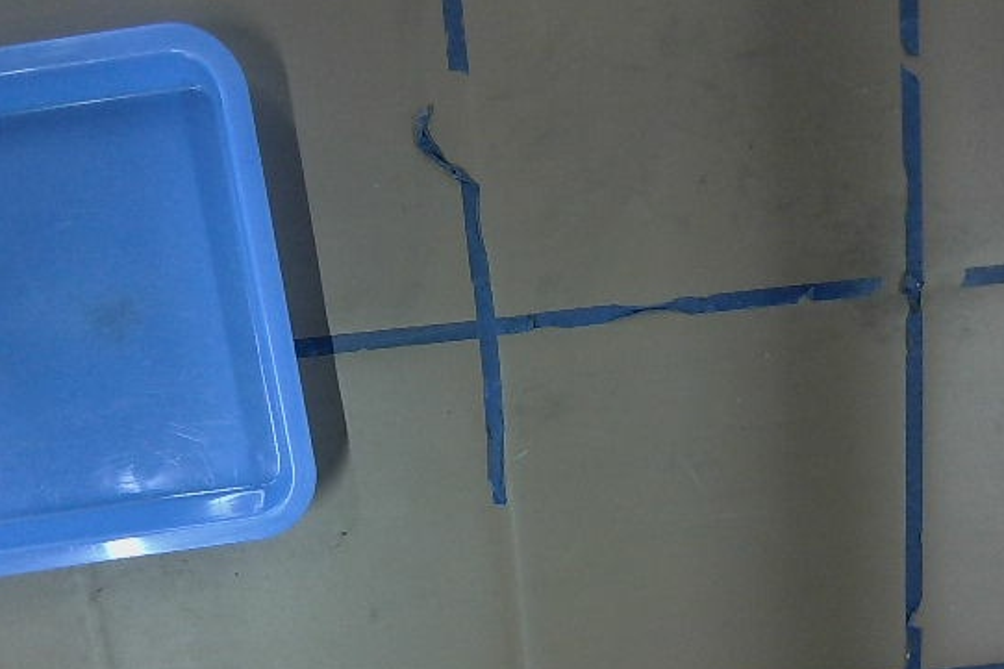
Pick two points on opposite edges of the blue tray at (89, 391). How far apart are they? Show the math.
True size ≈ 26.3 cm
Edge pixels: (26, 45), (100, 559)
Apparent size = √((100 - 26)² + (559 - 45)²) = 519 px
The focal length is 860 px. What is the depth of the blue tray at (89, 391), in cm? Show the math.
Depth = focal length · true size / apparent size = 860 · 26.3 / 519 = 43.6 cm
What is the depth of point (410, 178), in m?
0.457
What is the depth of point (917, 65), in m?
0.451
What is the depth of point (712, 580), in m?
0.504
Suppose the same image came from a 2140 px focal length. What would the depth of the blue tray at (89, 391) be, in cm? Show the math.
Depth = focal length · true size / apparent size = 2140 · 26.3 / 519 = 108.4 cm
